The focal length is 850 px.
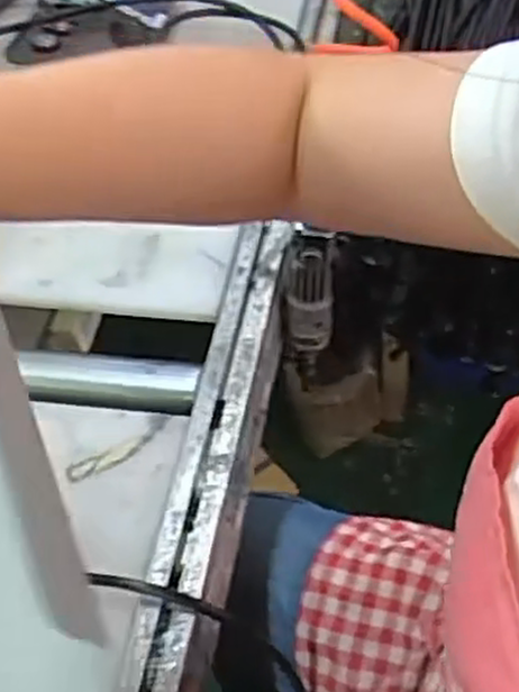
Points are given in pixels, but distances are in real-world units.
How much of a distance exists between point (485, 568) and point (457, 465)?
1165mm

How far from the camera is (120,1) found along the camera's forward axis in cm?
96.1

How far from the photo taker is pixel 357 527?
0.723 m

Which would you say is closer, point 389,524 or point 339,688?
point 339,688

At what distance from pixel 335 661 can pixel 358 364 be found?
733 mm

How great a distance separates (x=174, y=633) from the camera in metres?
0.565

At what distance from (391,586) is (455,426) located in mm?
820

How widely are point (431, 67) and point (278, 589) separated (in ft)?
1.580

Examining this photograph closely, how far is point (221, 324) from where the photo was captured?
70.2cm

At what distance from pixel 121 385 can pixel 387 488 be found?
809 millimetres

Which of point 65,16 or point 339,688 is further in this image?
point 65,16

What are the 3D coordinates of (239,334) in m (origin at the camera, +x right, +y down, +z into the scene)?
(-0.015, -0.010, 0.706)

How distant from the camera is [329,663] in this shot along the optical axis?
66.5cm

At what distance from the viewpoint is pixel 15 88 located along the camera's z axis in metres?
0.326

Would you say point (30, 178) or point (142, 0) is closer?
point (30, 178)

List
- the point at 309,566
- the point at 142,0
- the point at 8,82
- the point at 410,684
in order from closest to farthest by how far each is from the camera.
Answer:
the point at 8,82 < the point at 410,684 < the point at 309,566 < the point at 142,0

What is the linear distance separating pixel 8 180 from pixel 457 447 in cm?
119.9

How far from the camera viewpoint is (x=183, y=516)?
613mm

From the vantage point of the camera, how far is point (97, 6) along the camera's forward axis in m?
0.962

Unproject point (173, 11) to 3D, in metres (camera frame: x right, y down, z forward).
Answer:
(-0.093, -0.367, 0.941)

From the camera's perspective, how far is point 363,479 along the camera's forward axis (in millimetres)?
1425

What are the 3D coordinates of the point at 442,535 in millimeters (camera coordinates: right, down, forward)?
(155, 161, 712)

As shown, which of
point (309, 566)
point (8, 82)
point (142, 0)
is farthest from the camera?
point (142, 0)
